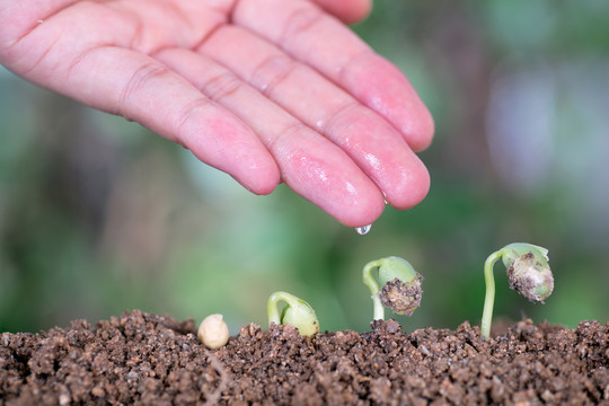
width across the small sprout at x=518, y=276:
18 mm
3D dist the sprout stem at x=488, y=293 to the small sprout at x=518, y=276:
13 mm
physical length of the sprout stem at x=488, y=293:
24 mm
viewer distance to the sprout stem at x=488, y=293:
246 mm
